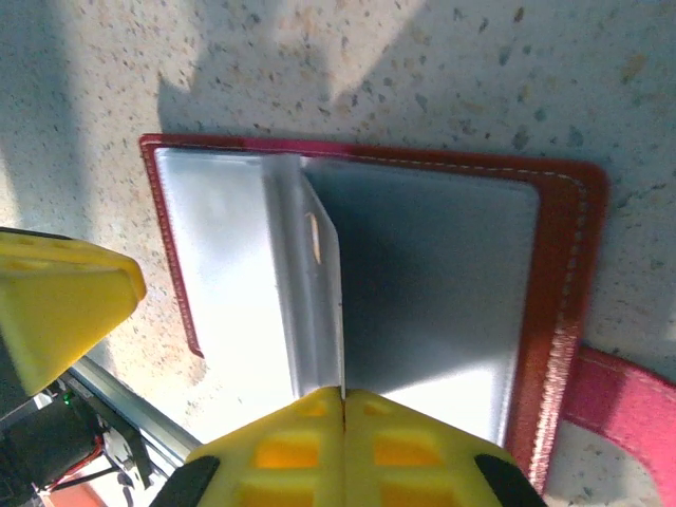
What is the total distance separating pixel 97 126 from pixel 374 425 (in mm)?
192

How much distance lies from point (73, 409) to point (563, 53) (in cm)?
46.9

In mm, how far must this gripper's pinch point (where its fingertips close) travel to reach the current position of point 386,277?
36

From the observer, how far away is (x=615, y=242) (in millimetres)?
80

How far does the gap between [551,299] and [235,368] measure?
13.2 centimetres

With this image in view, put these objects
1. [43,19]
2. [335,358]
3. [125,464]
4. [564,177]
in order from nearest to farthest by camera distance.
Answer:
[564,177], [335,358], [43,19], [125,464]

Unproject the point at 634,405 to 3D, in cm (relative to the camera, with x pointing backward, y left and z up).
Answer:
(-8.7, -6.2, -3.1)

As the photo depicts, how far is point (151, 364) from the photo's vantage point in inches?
10.49

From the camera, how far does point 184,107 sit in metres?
0.15

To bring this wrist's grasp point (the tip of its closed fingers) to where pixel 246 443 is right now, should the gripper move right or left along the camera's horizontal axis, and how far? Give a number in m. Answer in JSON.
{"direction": "left", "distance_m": 0.017}

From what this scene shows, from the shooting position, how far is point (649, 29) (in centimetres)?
6.6

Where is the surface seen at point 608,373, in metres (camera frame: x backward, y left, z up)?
(-0.088, -0.058, -0.025)

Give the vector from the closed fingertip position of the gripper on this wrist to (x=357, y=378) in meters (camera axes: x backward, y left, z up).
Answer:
(-0.039, -0.004, -0.004)

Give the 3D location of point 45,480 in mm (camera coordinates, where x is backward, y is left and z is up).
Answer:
(-359, 258, -195)

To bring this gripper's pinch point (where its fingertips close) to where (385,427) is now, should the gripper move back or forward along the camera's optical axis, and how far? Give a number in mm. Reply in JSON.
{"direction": "back", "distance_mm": 21}

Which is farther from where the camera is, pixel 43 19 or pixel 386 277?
pixel 43 19

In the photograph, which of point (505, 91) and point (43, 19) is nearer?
point (505, 91)

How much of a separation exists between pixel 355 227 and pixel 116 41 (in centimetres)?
12.6

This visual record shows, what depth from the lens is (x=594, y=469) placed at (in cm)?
10.0

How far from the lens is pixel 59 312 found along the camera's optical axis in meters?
0.12

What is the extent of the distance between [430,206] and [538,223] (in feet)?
0.08

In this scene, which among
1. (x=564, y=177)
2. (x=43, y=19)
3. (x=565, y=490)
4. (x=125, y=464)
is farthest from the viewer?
(x=125, y=464)

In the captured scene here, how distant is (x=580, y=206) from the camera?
0.259ft

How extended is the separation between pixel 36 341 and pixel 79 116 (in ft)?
0.45

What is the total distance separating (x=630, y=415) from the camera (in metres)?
0.09

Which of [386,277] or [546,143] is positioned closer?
[546,143]

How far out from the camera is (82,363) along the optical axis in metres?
0.38
